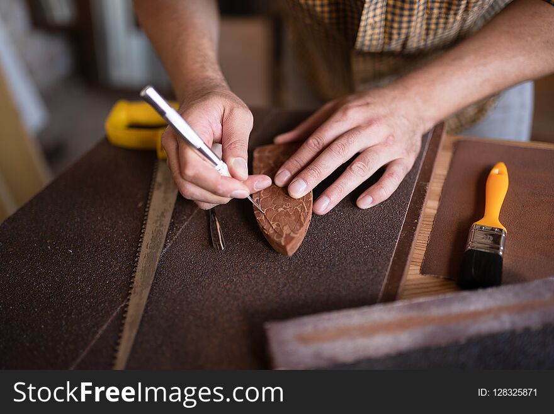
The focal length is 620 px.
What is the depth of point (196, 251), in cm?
63.7
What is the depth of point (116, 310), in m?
0.583
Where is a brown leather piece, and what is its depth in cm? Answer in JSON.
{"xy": [279, 203], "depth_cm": 65.4}
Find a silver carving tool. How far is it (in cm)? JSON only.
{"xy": [186, 132], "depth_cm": 58.5}
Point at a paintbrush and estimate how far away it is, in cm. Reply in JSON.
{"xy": [486, 237], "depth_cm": 61.1}
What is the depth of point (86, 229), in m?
0.678
